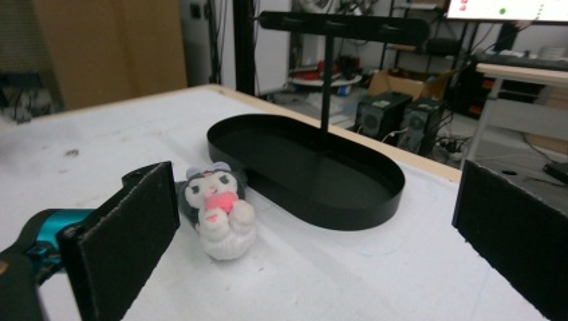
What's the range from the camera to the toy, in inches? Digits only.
9.4
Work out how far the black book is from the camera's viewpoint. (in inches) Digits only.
Can't see any black book.
